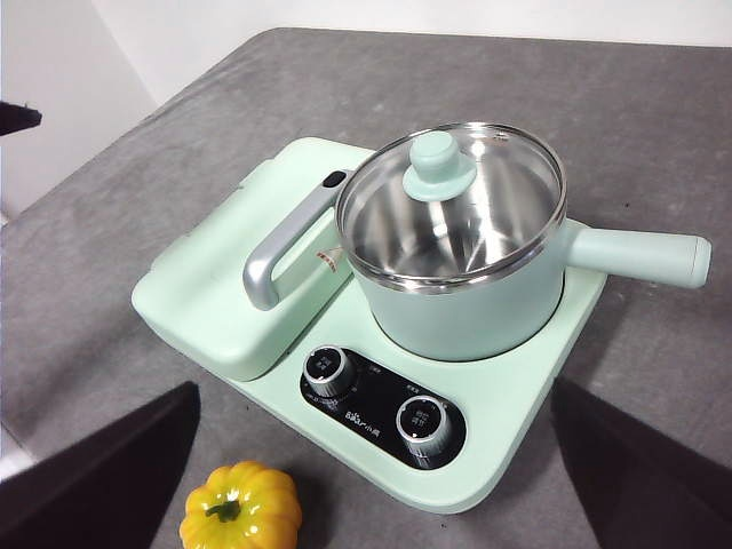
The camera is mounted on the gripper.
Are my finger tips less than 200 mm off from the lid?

No

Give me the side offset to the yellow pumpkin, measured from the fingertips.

It comes to 87 mm left.

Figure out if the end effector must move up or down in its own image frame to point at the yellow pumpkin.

Shift down, then it points at the yellow pumpkin.

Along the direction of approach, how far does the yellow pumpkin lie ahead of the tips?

Approx. 161 mm.

